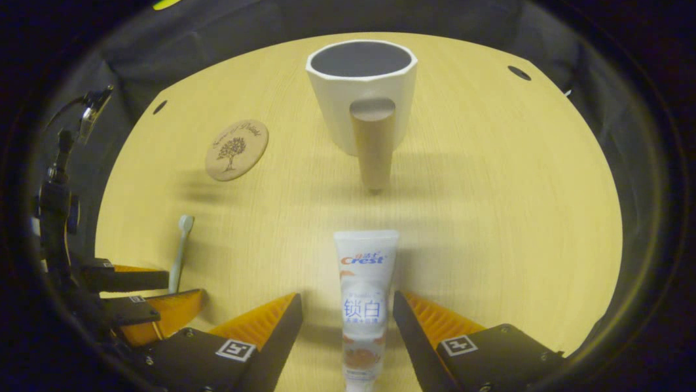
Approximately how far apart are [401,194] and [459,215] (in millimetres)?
56

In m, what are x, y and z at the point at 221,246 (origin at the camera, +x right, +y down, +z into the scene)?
(-0.127, 0.056, 0.177)

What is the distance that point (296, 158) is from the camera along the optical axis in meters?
0.199

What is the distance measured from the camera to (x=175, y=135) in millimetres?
256

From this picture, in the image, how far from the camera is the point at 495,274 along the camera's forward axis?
0.138 metres

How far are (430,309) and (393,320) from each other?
0.046 m

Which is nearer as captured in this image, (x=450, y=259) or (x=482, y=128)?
(x=450, y=259)

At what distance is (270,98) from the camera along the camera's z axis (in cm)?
24.1

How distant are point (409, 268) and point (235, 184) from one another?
0.192m

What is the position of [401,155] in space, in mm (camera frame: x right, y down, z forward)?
(50, -43, 187)

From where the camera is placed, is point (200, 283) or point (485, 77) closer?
point (200, 283)

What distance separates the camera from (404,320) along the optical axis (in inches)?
4.59

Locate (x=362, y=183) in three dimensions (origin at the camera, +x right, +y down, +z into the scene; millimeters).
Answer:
(13, -13, 182)

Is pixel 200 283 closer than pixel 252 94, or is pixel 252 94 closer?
pixel 200 283

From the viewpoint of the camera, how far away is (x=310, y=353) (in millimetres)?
133

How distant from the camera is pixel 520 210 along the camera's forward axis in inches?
6.03

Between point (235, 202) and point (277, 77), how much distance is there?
223 mm

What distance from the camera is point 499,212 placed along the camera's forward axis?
6.15 inches

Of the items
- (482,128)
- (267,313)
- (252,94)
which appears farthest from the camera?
(252,94)

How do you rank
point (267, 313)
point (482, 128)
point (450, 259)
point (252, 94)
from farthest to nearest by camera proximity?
point (252, 94), point (482, 128), point (450, 259), point (267, 313)

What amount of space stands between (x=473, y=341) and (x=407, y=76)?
166 mm

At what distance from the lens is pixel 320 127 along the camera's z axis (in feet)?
0.687
